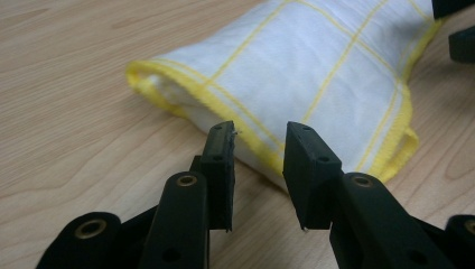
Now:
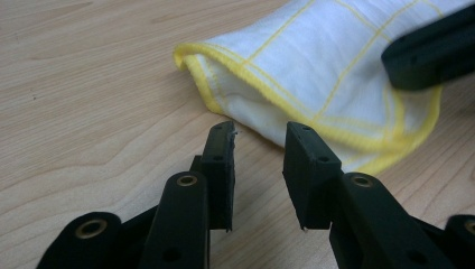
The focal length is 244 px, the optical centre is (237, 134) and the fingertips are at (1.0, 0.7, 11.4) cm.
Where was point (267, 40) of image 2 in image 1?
[232, 54]
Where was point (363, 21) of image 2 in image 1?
[338, 26]
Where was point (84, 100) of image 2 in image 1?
[40, 117]
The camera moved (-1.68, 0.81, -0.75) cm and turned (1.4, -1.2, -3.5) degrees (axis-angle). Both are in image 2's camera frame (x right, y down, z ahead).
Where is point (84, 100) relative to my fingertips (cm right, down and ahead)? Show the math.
Match in image 1: (40, 117)
Lens distortion: small
Corrected for the turn = (40, 117) rotated by (-1.4, 1.2, 3.5) degrees = (50, 112)
Shift in x = 50 - 84 = -34 px
Pixels from centre = 50 - 237 = -187 px
Depth = (focal length * move right - pixels from centre * move ahead) / shift = (244 * (-1.68) - (-187) * (-0.75)) / (-34) = (-409.92 - 140.25) / (-34) = -550.17 / (-34) = 16.2 cm
Right of the camera = (x - centre x) * depth / focal length = (84 - 237) * 16.2 / 244 = -10.2 cm
Down from the camera = (y - centre y) * depth / focal length = (100 - 134) * 16.2 / 244 = -2.3 cm
From the fingertips = (right, down, depth) - fingertips = (-10.2, -2.3, 16.2) - (1.0, 0.7, 11.4) = (-11.2, -3.0, 4.8) cm
Between the fingers? no
